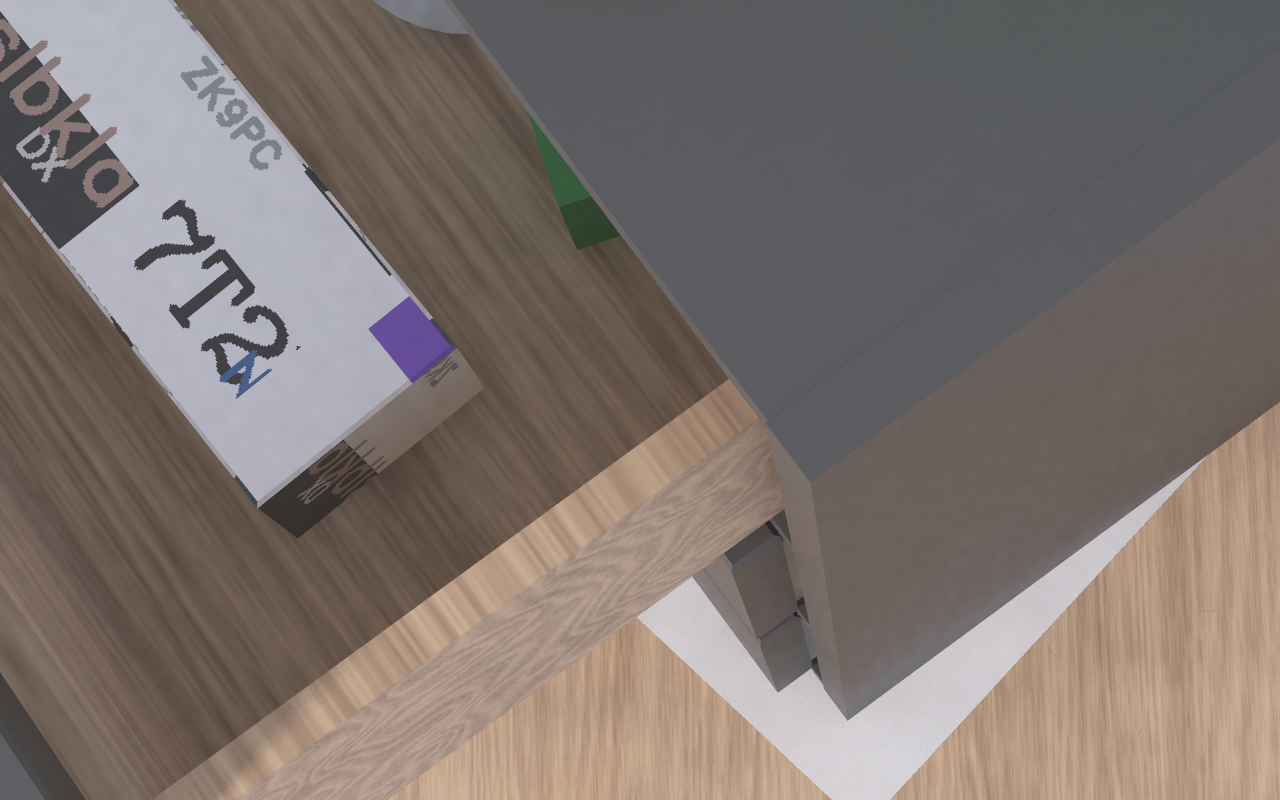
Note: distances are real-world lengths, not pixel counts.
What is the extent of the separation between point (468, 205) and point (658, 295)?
42 millimetres

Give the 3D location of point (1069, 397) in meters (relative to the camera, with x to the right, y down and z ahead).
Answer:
(0.078, 0.000, 0.540)

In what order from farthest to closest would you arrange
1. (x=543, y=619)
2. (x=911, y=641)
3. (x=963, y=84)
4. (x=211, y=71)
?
1. (x=911, y=641)
2. (x=211, y=71)
3. (x=543, y=619)
4. (x=963, y=84)

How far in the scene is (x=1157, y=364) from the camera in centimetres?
58.2

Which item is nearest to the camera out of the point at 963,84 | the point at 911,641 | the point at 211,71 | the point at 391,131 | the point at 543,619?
the point at 963,84

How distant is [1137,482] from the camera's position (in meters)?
0.78

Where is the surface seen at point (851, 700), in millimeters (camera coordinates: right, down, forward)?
(56, 80, 789)

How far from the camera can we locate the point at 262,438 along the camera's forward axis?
538 mm

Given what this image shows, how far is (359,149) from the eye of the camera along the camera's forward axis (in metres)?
0.59

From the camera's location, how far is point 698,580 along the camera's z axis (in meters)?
0.81

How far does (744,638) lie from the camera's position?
777mm

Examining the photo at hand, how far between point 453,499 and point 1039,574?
0.966 feet

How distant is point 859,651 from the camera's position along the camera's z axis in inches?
27.22

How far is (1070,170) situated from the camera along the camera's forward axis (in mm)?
442

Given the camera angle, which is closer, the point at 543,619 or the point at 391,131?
the point at 543,619

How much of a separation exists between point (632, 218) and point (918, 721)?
0.41 m

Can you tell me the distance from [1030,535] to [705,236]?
0.946ft

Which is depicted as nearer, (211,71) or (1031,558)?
(211,71)

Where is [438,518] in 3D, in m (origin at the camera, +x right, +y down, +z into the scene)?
(-0.039, 0.023, 0.572)

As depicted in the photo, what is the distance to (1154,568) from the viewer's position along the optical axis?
32.99 inches

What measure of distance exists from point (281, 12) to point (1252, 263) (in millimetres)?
198

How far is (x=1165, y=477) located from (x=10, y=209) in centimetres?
35.7

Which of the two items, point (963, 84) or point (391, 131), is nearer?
point (963, 84)
